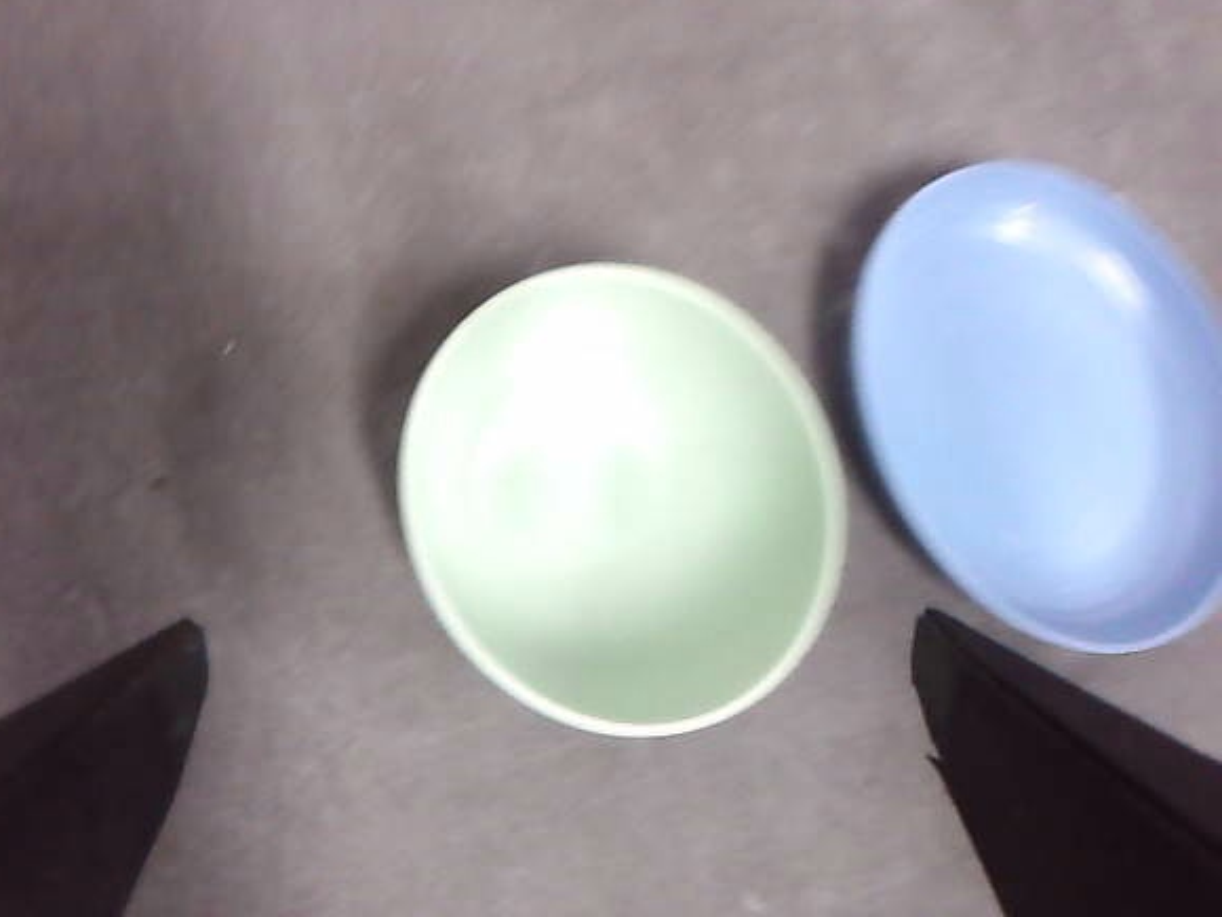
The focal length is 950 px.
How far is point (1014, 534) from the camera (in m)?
0.375
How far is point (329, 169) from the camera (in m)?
0.328
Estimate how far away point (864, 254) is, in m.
0.396
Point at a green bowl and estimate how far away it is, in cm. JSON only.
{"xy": [620, 475], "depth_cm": 33.3}
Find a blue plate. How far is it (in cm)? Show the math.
Pixel: (1037, 342)
Endpoints: (1036, 165), (1036, 635)
Size in pixels = 635 - 165 = 470 px
Actual size ≈ 19.6 cm
Distance from the camera = focal length · actual size / size in pixels = 950 · 19.6 / 470 = 39.6 cm
